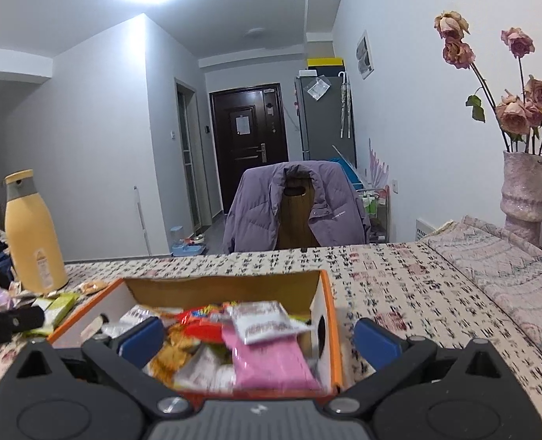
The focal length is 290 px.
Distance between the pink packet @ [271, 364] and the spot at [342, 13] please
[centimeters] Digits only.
321

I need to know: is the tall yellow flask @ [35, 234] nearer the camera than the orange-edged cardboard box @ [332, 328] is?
No.

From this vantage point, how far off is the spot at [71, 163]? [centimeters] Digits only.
265

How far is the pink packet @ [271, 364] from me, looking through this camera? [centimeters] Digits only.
21

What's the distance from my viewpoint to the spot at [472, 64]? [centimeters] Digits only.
45

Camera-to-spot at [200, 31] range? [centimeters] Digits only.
316

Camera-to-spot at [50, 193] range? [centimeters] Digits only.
273

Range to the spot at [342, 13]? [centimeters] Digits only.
238

